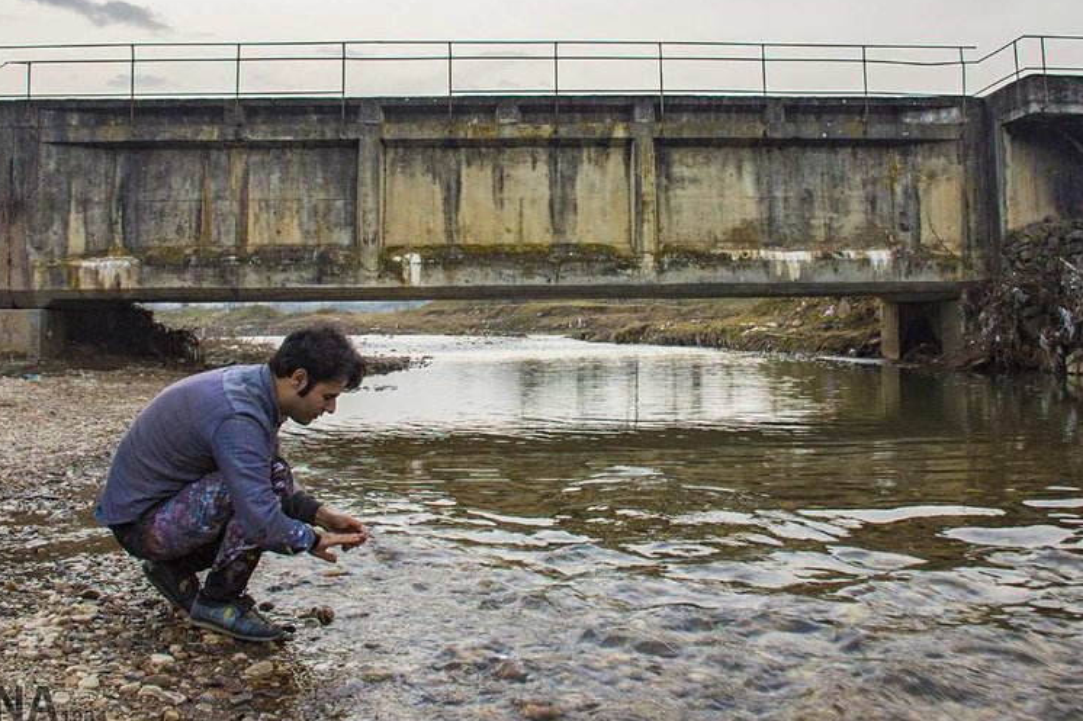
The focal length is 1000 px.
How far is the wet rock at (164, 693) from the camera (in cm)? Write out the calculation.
Edge pixels: (139, 688), (185, 700)
Actual span: about 19.4 cm
Apparent span = sqrt((185 - 139)^2 + (700 - 688)^2) = 48 px
Depth = focal length * actual span / apparent span = 1000 * 19.4 / 48 = 404.2 cm
